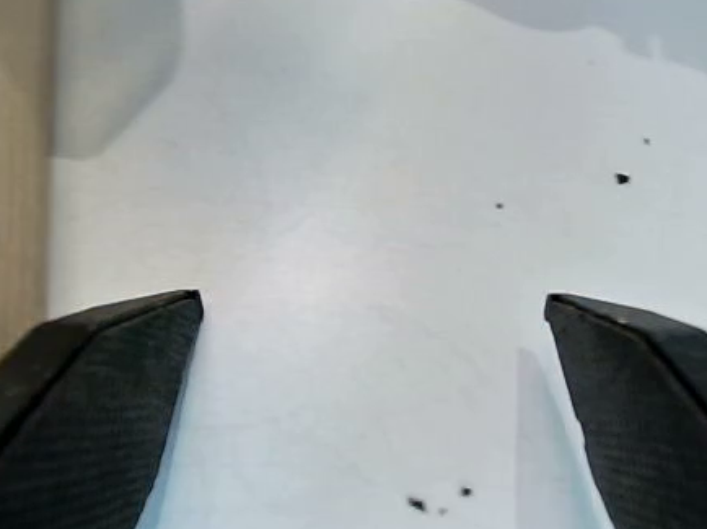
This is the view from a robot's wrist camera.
[request] Let me know the depth of point column 136, row 484.
[reply] 7.7 centimeters
[request] Judge whether point column 448, row 34 lies more than 9 centimeters away from the camera.
[reply] Yes
[request] Depth estimate for point column 290, row 347, please.
[reply] 10.8 centimeters
